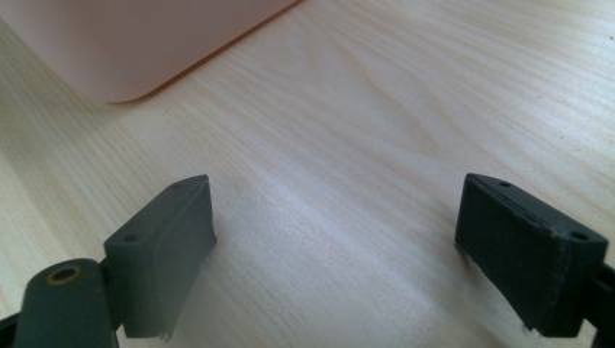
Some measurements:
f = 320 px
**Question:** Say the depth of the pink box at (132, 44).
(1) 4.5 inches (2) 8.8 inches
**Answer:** 1

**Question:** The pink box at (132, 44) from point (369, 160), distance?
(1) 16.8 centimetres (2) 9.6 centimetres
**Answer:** 2

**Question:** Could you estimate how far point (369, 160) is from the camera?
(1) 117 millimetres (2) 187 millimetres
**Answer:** 1

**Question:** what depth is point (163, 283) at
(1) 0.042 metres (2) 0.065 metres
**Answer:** 2

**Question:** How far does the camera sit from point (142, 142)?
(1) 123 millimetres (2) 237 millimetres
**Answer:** 1

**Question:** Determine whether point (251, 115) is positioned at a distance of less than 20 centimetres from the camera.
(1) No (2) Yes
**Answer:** 2

